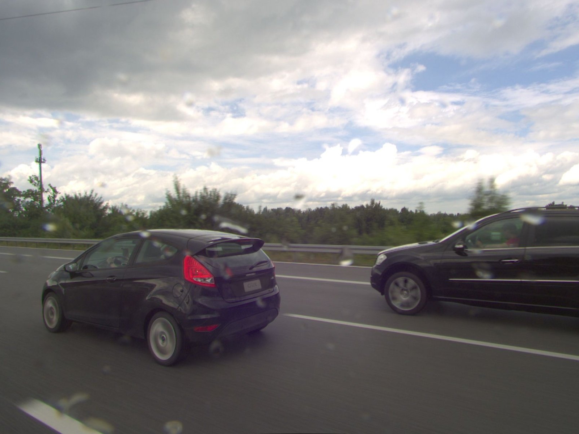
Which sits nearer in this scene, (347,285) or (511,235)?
(511,235)

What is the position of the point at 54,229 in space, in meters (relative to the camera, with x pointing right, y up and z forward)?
(-21.81, -1.09, 33.64)

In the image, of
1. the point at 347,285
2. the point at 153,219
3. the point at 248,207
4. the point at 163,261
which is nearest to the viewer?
the point at 163,261

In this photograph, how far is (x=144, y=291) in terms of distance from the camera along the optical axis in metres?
4.06

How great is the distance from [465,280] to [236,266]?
4.01 m

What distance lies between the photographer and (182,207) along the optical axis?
1022 inches

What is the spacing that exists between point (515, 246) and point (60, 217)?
38.4 meters

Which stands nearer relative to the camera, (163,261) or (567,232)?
(163,261)

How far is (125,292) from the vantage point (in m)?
4.27

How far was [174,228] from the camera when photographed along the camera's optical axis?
89.6 ft

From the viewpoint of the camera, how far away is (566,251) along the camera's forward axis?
15.9 feet

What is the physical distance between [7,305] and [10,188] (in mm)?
83938

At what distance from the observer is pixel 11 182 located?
74546mm

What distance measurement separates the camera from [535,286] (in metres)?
5.01

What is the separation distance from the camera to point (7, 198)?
7351 cm

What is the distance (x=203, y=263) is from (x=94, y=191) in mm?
42567

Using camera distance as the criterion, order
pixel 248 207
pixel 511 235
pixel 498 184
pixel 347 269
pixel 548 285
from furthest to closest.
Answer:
pixel 248 207
pixel 498 184
pixel 347 269
pixel 511 235
pixel 548 285

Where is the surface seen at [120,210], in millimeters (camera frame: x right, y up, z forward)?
(-18170, 636, 38814)

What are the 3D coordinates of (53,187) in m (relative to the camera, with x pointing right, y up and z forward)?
(-39.81, 4.82, 61.26)

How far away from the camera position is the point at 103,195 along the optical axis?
137 ft

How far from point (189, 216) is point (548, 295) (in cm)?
2356

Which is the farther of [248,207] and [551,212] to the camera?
[248,207]

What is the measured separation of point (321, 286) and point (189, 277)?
5.73m
